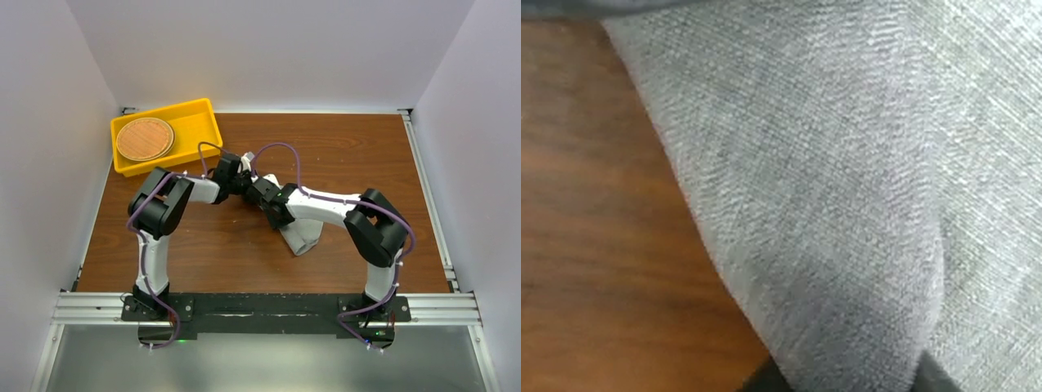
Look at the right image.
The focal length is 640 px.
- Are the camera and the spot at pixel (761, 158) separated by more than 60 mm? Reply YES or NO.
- YES.
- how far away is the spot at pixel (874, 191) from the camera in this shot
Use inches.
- 4.7 in.
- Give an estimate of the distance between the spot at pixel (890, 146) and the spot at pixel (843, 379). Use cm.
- 4.5 cm.
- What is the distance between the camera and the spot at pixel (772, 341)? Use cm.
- 12.3 cm.
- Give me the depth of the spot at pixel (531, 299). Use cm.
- 14.3 cm.
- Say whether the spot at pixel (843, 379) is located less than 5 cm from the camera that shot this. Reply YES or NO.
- NO.
